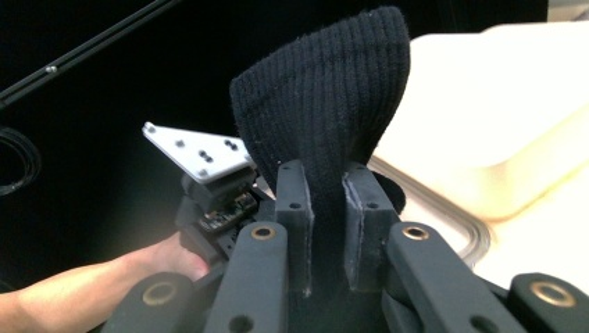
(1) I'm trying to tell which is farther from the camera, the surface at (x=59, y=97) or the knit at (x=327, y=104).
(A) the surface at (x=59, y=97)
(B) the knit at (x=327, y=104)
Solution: A
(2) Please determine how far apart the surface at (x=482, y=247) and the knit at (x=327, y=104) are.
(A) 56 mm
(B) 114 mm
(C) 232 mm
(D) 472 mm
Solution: C
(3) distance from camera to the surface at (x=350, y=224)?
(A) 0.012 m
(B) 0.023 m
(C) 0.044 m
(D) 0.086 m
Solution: D
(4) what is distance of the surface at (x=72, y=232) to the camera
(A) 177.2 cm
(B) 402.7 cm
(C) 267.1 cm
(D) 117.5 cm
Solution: D
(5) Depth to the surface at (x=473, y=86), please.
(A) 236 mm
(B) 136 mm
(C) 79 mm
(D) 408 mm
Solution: D
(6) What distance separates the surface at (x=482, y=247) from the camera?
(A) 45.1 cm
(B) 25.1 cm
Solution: B
